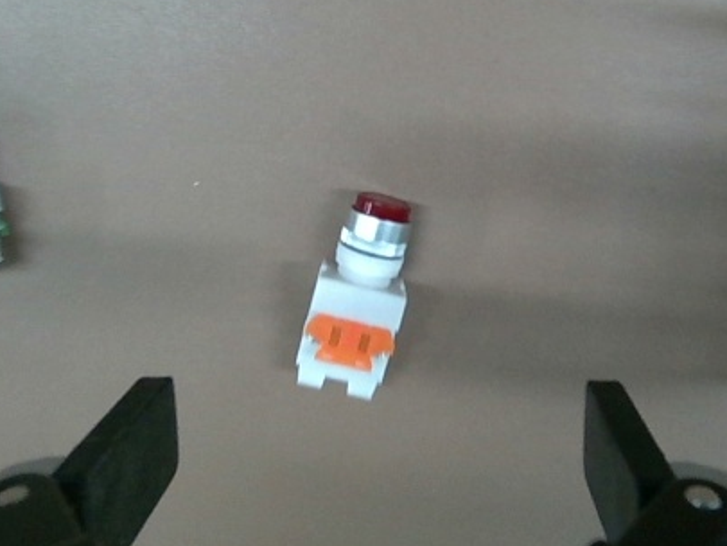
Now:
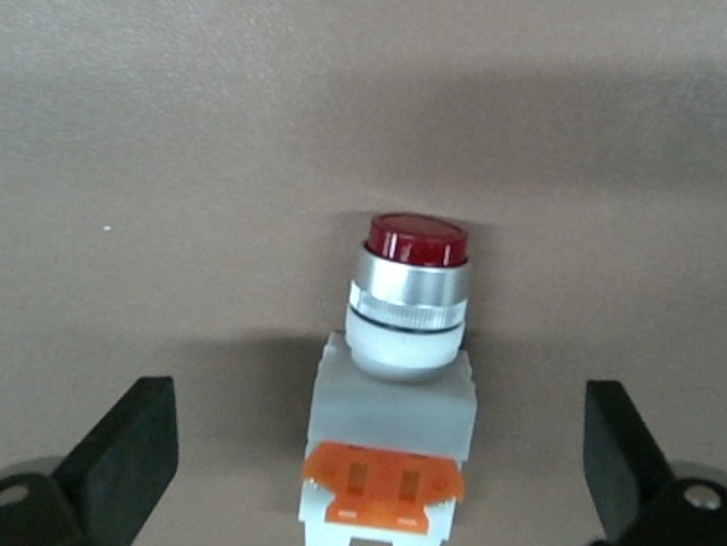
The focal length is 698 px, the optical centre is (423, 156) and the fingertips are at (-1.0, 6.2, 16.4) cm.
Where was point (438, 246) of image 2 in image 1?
[395, 211]
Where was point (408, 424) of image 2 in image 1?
[367, 307]
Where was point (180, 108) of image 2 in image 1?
[248, 117]
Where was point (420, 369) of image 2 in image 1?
[376, 277]
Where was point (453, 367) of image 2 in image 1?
[395, 279]
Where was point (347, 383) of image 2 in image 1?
[335, 282]
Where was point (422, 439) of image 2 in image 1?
[373, 315]
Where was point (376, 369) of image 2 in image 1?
[351, 275]
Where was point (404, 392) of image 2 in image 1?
[366, 290]
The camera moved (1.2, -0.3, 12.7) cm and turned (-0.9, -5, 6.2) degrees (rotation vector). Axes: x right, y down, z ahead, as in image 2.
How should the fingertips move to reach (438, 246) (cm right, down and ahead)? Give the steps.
Same point in image 1: (395, 211)
Lens distortion: small
Without the rotation = (395, 211) rotated by (0.9, 5, -6.2) degrees = (461, 199)
Shift in y = 199 - 246 = -47 px
Pixels from centre = 199 - 156 = 43 px
Depth = (focal length * move down - pixels from centre * move ahead) / shift = (698 * (-0.3) - 43 * 12.7) / (-47) = (-209.4 - 546.1) / (-47) = -755.5 / (-47) = 16.1 cm
Right of the camera = (x - centre x) * depth / focal length = (438 - 423) * 16.1 / 698 = 0.3 cm
Down from the camera = (y - centre y) * depth / focal length = (246 - 156) * 16.1 / 698 = 2.1 cm
Offset = (right, down, depth) - fingertips = (0.3, 2.1, 16.1) - (-1.0, 6.2, 16.4) = (1.3, -4.1, -0.3) cm
Would the fingertips close on that exact spot? no
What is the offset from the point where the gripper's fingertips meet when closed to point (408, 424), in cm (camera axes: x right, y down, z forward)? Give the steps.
Same point in image 1: (367, 307)
Lens distortion: small
Without the rotation = (367, 307) rotated by (0.9, 5, -6.2) degrees = (444, 297)
Shift in y = 297 - 424 = -127 px
Pixels from centre = 297 - 156 = 141 px
Depth = (focal length * move down - pixels from centre * move ahead) / shift = (698 * (-0.3) - 141 * 12.7) / (-127) = (-209.4 - 1790.7) / (-127) = -2000.1 / (-127) = 15.7 cm
Right of the camera = (x - centre x) * depth / focal length = (408 - 423) * 15.7 / 698 = -0.3 cm
Down from the camera = (y - centre y) * depth / focal length = (424 - 156) * 15.7 / 698 = 6.0 cm
Offset = (right, down, depth) - fingertips = (-0.3, 6.0, 15.7) - (-1.0, 6.2, 16.4) = (0.7, -0.2, -0.7) cm
Would the fingertips close on that exact spot? yes
